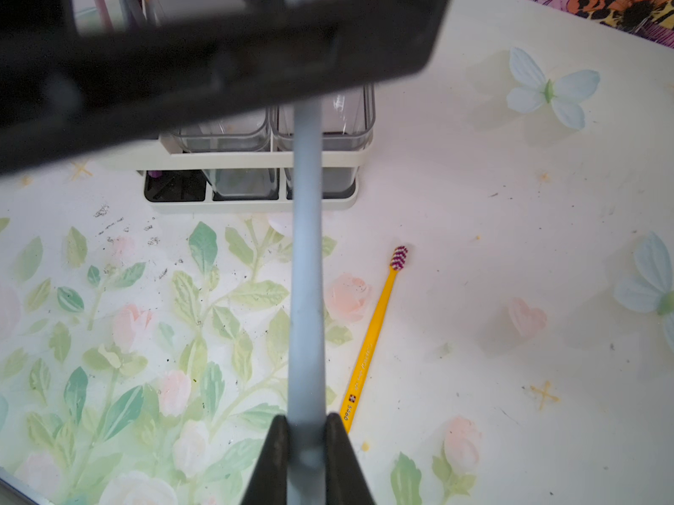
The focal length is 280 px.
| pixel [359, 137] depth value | 21.4 cm |
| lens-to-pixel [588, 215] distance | 34.0 cm |
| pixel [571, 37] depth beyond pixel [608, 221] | 5.6 cm |
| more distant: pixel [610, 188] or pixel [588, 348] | Pixel [610, 188] |
